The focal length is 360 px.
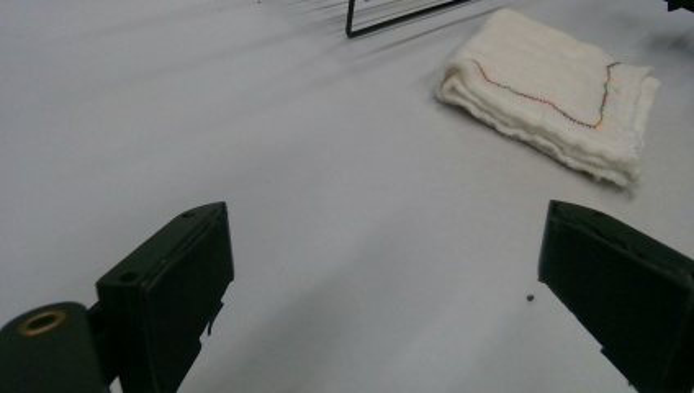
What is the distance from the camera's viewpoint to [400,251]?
168 mm

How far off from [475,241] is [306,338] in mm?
95

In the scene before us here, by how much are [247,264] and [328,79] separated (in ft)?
0.482

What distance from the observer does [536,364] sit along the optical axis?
0.143m

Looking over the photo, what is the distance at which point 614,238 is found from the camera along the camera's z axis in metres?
0.073

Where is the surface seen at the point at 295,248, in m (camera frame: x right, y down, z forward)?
(-0.024, 0.023, 0.162)

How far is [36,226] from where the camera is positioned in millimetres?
152

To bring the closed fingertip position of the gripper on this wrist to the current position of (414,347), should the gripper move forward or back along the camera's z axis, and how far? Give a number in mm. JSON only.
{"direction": "forward", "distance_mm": 28}

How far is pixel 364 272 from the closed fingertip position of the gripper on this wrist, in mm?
53

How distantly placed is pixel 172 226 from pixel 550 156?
0.732 feet

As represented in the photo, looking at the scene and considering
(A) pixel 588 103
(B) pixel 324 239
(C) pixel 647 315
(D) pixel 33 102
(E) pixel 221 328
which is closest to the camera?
(C) pixel 647 315

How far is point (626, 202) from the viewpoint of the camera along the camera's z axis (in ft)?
0.685

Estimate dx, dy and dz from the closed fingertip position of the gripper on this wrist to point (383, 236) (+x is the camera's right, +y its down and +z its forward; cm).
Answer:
(0.8, 1.2, 5.9)

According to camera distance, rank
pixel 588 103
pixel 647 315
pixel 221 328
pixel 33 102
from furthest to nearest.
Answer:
pixel 588 103 → pixel 33 102 → pixel 221 328 → pixel 647 315

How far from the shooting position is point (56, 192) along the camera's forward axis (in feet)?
0.538

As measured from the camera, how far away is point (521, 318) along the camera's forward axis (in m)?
0.155

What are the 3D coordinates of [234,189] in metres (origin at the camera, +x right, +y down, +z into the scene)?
(-0.057, -0.004, 0.178)

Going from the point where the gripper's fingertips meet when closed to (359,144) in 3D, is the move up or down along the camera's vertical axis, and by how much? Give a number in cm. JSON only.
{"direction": "up", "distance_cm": 3.8}

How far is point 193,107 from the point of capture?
0.212 meters

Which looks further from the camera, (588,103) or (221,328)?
(588,103)

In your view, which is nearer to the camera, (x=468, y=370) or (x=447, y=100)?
(x=468, y=370)

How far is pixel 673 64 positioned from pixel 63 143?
1.592 ft

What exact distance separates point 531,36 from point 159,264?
1.045 feet

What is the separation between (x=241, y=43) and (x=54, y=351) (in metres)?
0.250

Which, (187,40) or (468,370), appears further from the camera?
(187,40)

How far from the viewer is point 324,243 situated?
166mm

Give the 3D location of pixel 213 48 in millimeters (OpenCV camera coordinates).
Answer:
(-95, -105, 251)
